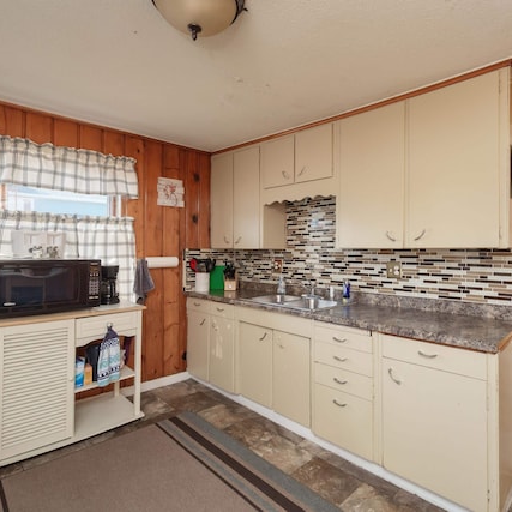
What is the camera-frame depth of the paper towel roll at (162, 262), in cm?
314.8
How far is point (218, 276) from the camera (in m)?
3.539
